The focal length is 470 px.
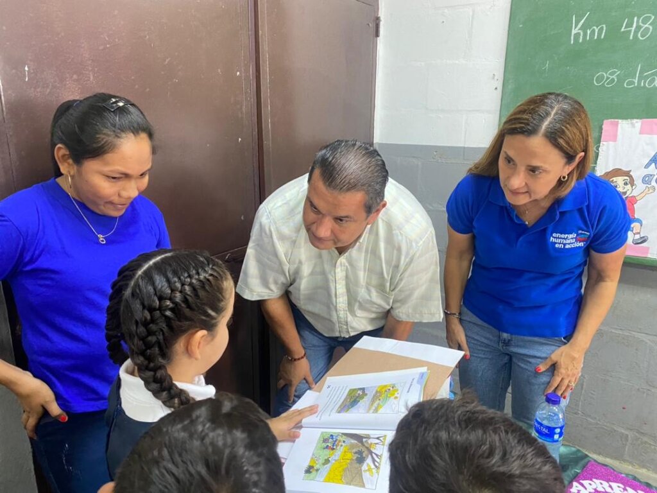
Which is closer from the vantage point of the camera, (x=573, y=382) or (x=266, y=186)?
(x=573, y=382)

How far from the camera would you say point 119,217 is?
112 cm

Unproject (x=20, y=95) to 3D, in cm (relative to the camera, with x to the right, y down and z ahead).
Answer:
(-69, -33, 104)

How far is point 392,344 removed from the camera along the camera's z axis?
4.22 feet

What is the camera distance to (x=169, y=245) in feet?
4.17

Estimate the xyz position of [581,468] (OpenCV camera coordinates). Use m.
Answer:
(0.58, 0.51, 1.08)

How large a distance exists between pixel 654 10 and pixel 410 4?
3.07 feet

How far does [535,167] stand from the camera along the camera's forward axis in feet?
3.83

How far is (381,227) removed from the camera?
138 cm

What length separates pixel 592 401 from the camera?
2027 mm

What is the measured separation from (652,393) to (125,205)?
81.3 inches

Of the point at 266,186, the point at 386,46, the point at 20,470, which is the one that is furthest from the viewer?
the point at 386,46

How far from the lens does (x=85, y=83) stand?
3.76ft

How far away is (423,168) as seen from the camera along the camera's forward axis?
2193mm

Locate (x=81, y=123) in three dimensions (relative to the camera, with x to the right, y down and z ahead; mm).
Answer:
(-510, -254, 965)

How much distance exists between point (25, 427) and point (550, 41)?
6.83 ft

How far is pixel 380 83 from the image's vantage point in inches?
87.9

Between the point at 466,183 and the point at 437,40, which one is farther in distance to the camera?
the point at 437,40

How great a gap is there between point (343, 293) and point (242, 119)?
689 millimetres

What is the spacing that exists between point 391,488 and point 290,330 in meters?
0.98

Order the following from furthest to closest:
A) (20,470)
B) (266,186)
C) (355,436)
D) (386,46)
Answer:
1. (386,46)
2. (266,186)
3. (20,470)
4. (355,436)

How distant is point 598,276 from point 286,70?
4.06 feet

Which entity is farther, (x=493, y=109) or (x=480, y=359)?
(x=493, y=109)
